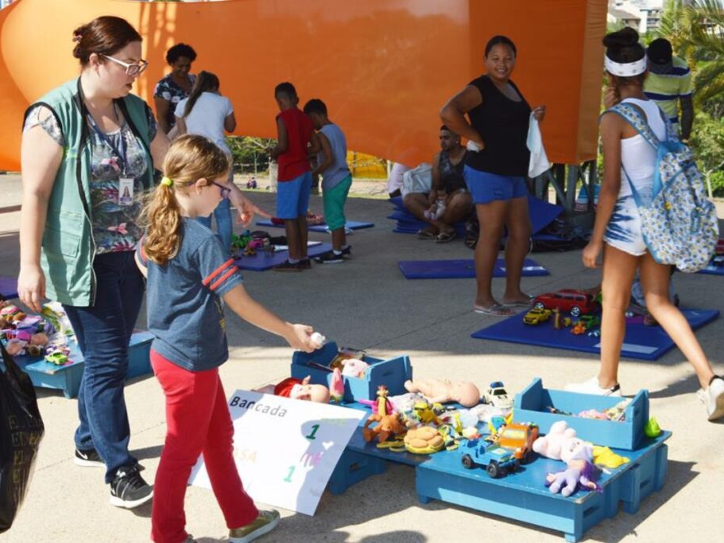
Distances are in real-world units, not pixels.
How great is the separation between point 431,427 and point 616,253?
1.40 meters

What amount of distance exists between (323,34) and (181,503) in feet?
29.5

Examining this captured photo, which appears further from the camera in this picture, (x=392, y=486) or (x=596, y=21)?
(x=596, y=21)

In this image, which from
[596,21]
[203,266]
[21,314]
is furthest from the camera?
[596,21]

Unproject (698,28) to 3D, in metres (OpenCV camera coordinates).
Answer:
(5.37, -3.88, 16.10)

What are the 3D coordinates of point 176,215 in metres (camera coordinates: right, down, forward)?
(-0.64, -0.19, 3.44)

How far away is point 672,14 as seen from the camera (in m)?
22.0

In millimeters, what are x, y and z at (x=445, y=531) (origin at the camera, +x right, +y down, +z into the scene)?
(321, 1002, 3880)

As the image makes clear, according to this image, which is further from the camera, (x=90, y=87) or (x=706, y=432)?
(x=706, y=432)

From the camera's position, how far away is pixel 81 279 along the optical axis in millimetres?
4032

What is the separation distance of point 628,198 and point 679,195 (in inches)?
9.5

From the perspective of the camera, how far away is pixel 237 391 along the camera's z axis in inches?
180

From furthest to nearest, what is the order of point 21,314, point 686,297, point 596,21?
point 596,21
point 686,297
point 21,314

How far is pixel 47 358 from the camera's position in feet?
18.9

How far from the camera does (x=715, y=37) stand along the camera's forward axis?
1572 cm

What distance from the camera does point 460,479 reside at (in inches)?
157

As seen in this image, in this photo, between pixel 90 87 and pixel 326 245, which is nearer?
pixel 90 87

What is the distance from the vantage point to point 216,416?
3694 mm

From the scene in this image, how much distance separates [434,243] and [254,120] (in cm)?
345

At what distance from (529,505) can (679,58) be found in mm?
5863

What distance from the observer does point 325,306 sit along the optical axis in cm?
793

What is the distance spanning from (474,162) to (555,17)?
386 cm

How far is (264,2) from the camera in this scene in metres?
12.4
